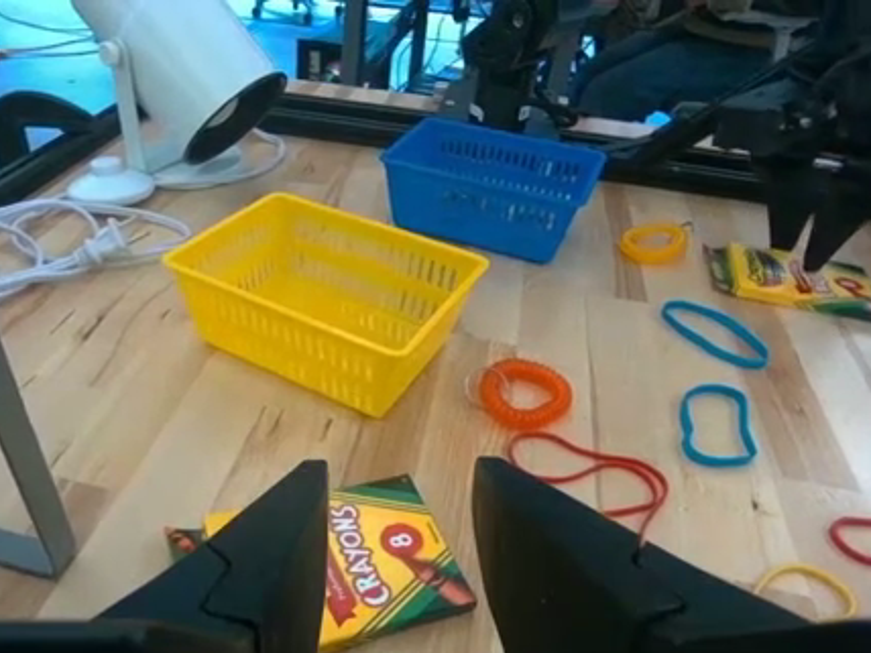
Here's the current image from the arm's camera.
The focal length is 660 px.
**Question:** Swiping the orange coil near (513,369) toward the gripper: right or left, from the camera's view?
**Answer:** left

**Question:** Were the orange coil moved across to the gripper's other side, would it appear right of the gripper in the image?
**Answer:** no

